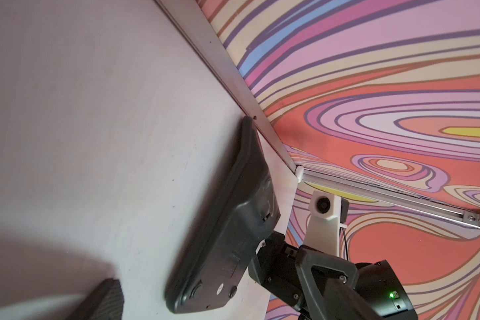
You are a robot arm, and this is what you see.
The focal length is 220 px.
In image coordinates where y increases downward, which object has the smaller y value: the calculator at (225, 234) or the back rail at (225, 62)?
the back rail
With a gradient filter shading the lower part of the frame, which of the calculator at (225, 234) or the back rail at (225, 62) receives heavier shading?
the calculator
